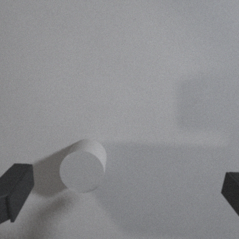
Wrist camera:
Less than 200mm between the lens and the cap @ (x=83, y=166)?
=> yep
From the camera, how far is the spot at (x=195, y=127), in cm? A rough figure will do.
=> 16cm
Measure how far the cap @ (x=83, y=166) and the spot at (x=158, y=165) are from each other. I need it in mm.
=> 63mm
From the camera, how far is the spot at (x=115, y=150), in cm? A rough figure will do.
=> 17cm
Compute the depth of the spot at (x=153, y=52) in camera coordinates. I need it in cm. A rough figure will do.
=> 15cm
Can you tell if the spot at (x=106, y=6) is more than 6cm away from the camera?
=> yep
